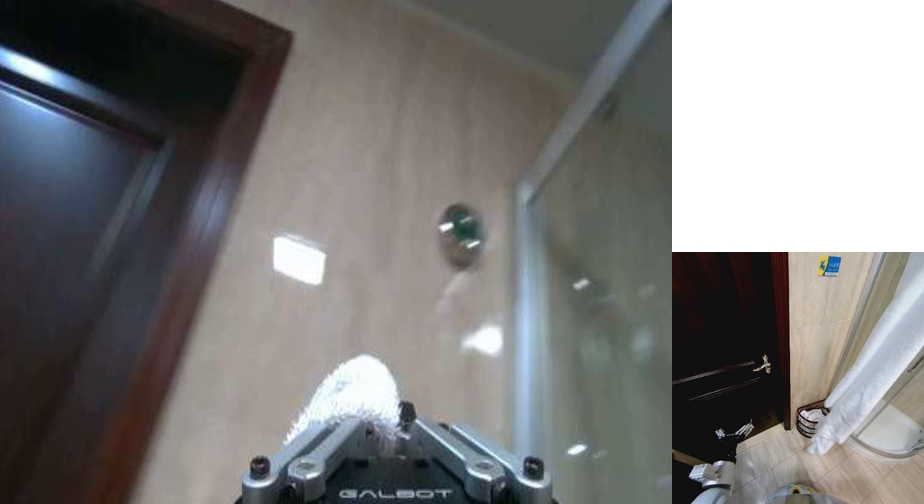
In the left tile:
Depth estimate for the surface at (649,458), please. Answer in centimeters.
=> 42.9 centimeters.
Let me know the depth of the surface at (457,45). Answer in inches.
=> 38.9 inches.
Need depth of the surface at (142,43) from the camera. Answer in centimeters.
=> 87.0 centimeters.
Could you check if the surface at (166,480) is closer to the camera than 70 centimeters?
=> Yes.
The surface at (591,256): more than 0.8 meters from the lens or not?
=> No.
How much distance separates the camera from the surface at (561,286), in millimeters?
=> 663 millimeters.
